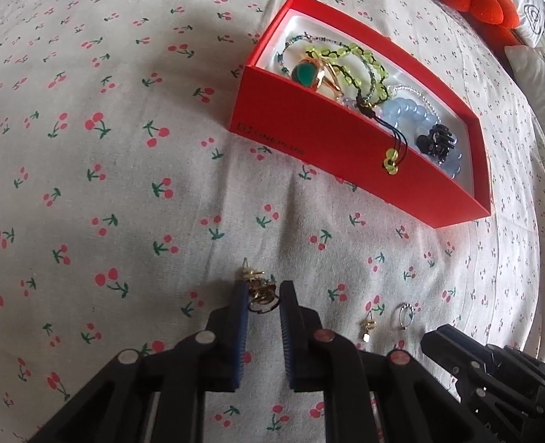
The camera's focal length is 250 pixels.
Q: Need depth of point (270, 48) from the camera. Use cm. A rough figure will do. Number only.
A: 11
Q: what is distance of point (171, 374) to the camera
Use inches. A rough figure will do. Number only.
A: 2
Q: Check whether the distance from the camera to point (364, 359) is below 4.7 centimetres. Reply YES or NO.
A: NO
